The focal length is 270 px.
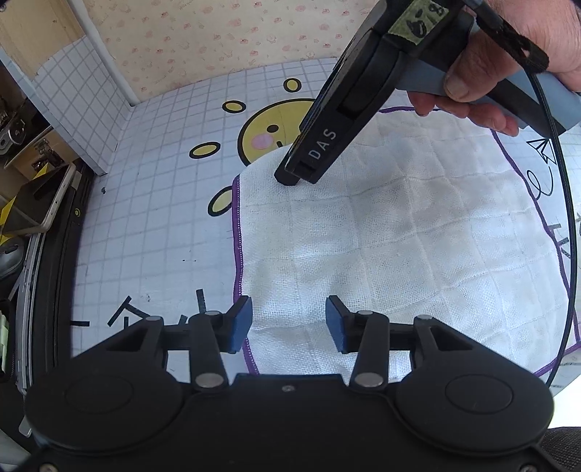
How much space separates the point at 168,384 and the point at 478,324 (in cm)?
19.0

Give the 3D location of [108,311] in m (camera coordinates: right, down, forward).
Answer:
(-0.155, 0.064, 0.190)

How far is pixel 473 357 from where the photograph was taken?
5.9cm

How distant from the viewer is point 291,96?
274 millimetres

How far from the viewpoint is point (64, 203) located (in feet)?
0.69

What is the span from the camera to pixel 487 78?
8.2 centimetres

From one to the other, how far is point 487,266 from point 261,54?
35.1 centimetres

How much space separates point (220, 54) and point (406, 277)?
0.34m

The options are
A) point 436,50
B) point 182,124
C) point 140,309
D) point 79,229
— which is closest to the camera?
point 436,50

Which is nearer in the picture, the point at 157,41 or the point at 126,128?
the point at 157,41

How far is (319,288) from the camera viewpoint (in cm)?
17.9

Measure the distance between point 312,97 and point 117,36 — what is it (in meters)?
0.27

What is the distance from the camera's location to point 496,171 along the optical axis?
0.20 metres

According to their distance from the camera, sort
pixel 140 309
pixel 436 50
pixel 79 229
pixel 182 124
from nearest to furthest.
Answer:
pixel 436 50 < pixel 140 309 < pixel 79 229 < pixel 182 124

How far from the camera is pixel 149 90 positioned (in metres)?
0.31

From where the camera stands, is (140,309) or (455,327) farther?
(140,309)

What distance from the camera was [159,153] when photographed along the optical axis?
26.1 centimetres

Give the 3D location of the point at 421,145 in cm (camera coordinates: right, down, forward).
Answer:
(12.6, -8.8, 22.3)

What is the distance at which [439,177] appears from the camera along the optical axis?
0.20 m

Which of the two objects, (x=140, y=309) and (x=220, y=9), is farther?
(x=220, y=9)

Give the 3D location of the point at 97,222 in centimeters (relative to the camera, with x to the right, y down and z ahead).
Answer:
(-20.2, -1.7, 23.4)

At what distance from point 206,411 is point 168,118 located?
0.33 m

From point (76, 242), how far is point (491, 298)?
0.38 metres
